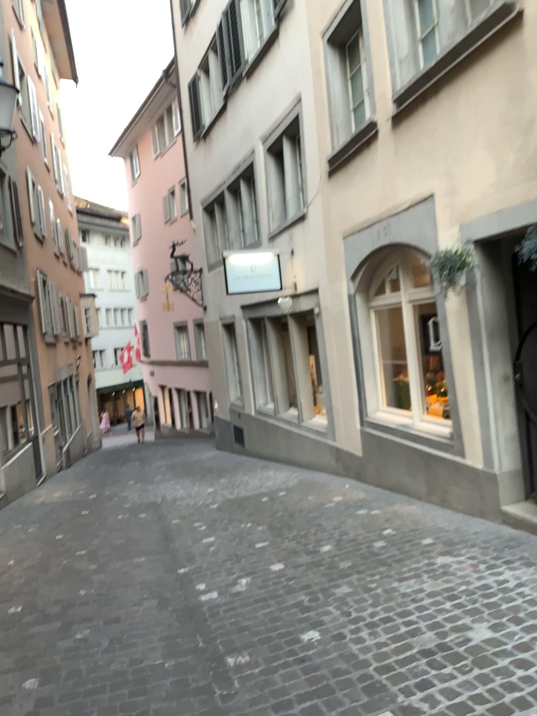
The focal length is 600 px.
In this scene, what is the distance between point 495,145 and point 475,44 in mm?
722

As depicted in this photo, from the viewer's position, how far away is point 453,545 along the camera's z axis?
4.18 metres

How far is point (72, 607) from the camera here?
4016 mm

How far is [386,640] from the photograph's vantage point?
3.01 m

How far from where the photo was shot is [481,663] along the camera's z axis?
268 cm

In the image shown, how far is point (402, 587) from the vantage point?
361 cm

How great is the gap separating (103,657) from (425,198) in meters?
3.95

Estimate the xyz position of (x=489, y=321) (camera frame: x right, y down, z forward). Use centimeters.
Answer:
(166, -26, 454)

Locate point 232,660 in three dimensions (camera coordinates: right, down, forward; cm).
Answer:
(-19, 156, 308)

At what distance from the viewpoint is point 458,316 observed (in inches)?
184

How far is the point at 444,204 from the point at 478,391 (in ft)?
4.81

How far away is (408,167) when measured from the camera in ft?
16.2

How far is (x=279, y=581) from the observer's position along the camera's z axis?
13.3 ft

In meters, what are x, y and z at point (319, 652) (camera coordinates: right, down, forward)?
(0.25, 1.48, 3.01)

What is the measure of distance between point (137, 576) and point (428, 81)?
435 centimetres

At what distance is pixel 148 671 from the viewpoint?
3.07 meters
